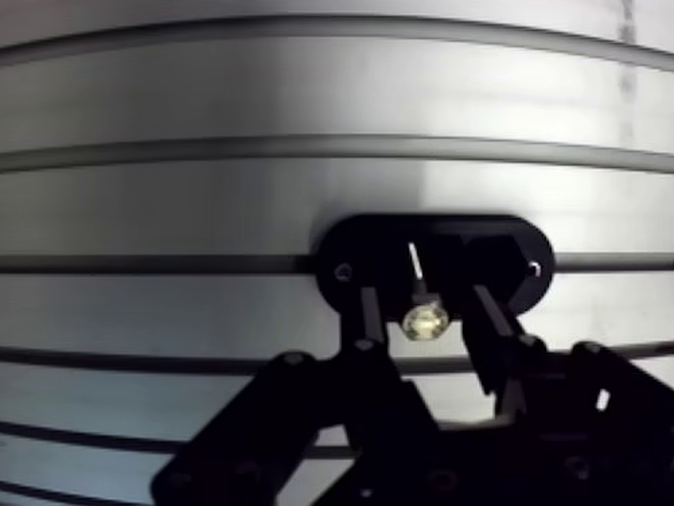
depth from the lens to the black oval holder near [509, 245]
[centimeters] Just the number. 20.6
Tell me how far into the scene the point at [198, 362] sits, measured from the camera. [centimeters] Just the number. 23.7
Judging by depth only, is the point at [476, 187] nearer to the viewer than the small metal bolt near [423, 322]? nope
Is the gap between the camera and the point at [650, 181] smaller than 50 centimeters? yep
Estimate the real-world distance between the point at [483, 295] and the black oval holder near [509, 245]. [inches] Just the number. 1.9
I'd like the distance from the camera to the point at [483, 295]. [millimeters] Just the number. 167
